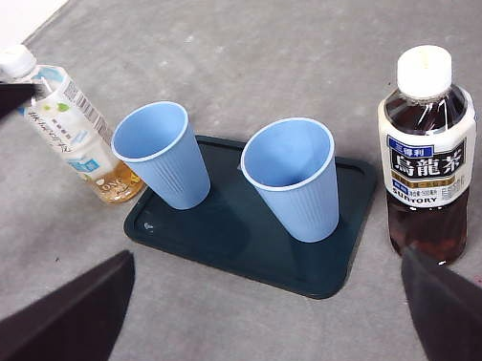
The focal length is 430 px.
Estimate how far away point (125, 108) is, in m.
0.662
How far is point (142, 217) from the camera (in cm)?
50.6
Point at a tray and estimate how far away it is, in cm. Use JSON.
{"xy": [231, 232], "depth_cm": 45.8}
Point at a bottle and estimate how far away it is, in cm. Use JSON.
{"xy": [427, 117], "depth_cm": 26.1}
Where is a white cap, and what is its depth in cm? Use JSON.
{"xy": [425, 67], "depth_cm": 25.2}
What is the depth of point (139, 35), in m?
0.795
